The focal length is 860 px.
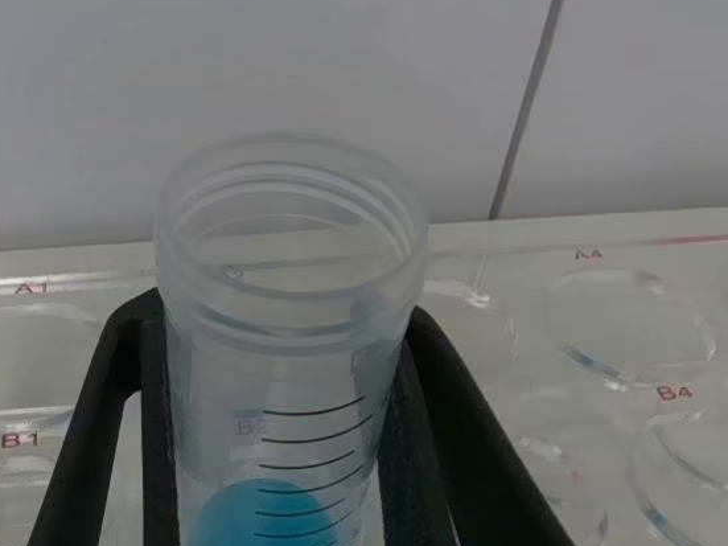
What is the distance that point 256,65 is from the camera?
258 millimetres

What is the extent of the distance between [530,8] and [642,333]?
0.335 ft

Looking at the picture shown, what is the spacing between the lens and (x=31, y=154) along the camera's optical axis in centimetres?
25.6

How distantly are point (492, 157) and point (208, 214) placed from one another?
0.644 feet

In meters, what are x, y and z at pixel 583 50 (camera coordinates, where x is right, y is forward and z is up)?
(0.065, 0.287, 0.068)

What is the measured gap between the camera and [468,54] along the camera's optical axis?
0.901ft

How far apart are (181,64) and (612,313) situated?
150mm

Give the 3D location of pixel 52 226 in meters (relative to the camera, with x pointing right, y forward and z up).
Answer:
(-0.104, 0.274, 0.016)

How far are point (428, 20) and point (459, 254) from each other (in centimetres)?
7.6

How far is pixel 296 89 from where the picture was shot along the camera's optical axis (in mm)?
267

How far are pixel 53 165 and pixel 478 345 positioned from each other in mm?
142

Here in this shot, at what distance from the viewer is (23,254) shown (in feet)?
0.898

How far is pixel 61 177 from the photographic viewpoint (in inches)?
10.36

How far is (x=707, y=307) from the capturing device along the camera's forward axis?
295 mm

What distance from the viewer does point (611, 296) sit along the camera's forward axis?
0.286 meters

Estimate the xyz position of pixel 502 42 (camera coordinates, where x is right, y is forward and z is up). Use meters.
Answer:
(0.039, 0.275, 0.068)

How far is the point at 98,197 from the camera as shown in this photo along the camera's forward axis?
0.272 m

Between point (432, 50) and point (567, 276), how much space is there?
83 mm
